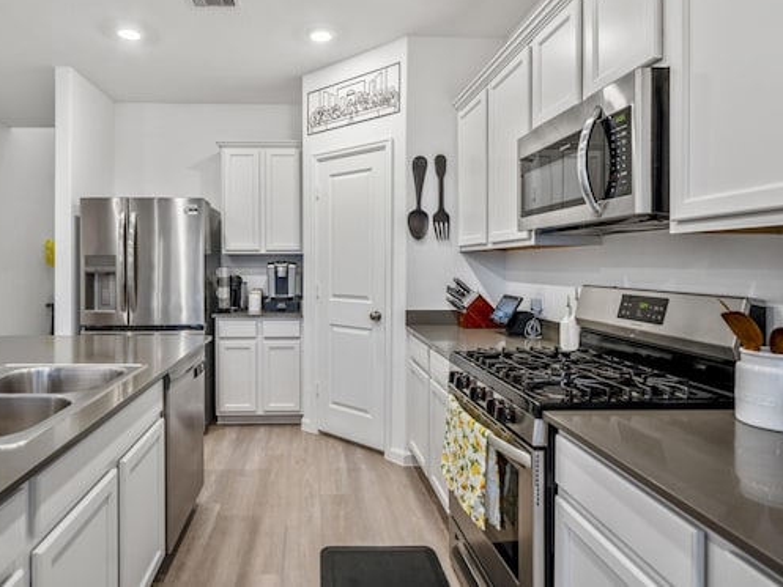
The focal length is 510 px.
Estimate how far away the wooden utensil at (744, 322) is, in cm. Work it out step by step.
Edge pixels: (721, 298), (753, 350)
True size ≈ 15.3 cm
Size in the image = sqrt((753 - 721)^2 + (350 - 298)^2) = 61 px
Distance = focal length * true size / size in the image = 510 * 15.3 / 61 = 127.9 cm
